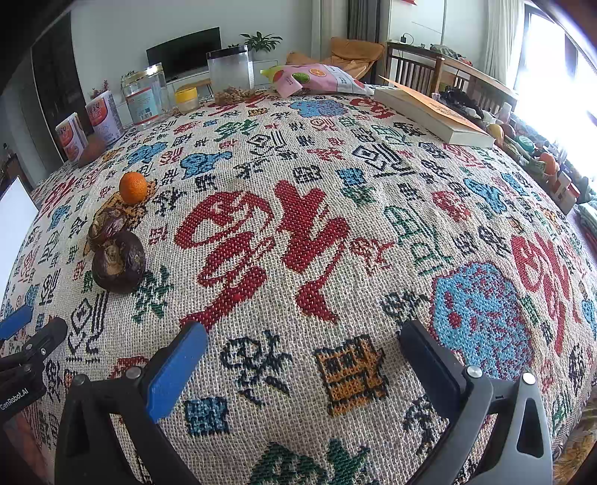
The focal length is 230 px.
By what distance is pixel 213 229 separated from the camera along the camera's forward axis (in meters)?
0.152

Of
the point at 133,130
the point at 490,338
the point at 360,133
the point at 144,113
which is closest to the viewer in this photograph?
the point at 490,338

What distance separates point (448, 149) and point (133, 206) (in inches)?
14.88

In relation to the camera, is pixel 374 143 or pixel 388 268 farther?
pixel 374 143

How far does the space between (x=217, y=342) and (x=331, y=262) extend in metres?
0.078

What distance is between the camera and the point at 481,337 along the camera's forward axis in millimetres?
101

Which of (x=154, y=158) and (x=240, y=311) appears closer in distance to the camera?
(x=240, y=311)

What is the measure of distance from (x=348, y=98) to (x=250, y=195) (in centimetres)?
32.8

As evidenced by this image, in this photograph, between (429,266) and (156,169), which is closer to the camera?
(429,266)

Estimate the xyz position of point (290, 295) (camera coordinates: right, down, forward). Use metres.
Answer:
(-0.006, 0.021, 0.123)

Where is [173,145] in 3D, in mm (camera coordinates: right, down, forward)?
(-175, -152, 250)

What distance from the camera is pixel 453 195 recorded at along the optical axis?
0.176 m

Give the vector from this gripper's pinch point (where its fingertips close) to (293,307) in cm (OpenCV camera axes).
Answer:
(-0.6, -1.0, -1.1)

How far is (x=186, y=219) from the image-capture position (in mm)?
161

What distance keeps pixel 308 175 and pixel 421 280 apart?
0.124 m

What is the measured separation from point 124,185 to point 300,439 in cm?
23.6

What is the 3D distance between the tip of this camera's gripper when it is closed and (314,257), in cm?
3.8

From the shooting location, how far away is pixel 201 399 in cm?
8.9

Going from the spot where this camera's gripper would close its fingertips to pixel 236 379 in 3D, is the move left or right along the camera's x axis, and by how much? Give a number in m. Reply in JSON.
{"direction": "left", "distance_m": 0.033}

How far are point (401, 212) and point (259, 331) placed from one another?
0.131 m

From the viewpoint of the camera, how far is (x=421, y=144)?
0.777ft

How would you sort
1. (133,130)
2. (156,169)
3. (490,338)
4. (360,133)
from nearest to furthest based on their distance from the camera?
1. (490,338)
2. (156,169)
3. (360,133)
4. (133,130)

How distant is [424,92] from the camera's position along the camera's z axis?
50.82 inches

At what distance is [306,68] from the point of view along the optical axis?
0.324m

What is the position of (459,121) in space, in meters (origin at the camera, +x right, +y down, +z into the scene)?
(0.241, -0.208, 0.243)

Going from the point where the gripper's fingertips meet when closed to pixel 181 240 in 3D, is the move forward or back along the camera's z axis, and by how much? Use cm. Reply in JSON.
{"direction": "forward", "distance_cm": 1.9}

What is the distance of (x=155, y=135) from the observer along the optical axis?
0.933ft
